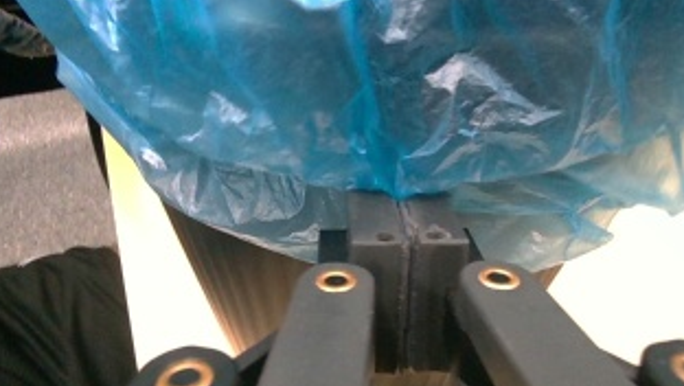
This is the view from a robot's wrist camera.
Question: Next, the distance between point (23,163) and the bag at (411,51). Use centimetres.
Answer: The bag at (411,51) lies at a distance from point (23,163) of about 158.5cm.

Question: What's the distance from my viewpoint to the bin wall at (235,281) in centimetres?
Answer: The range from the camera to the bin wall at (235,281) is 17.4cm.

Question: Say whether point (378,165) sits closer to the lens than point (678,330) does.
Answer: yep

